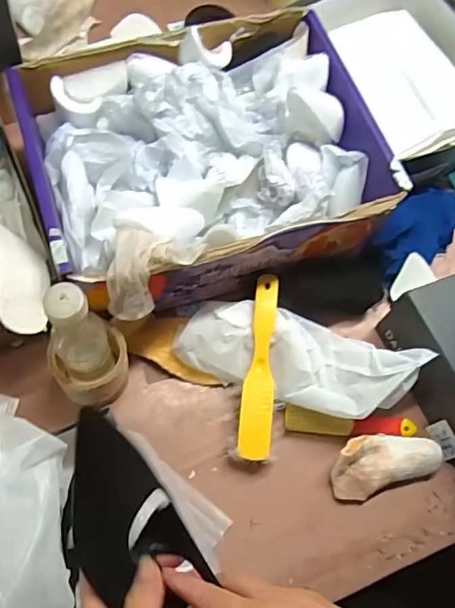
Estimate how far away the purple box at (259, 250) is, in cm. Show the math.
Opposite edges: (38, 213), (382, 132)
Real size across the line of sight ≈ 45.1 cm
Size in pixels = √((382 - 38)² + (213 - 132)²) = 353 px
Focal length ≈ 500 px
Depth = focal length × real size / size in pixels = 500 × 45.1 / 353 = 63.9 cm
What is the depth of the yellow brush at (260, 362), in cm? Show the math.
Opposite edges: (267, 274), (252, 461)
Real size across the line of sight ≈ 23.0 cm
Size in pixels = √((267 - 252)² + (461 - 274)²) = 188 px
Depth = focal length × real size / size in pixels = 500 × 23.0 / 188 = 61.2 cm
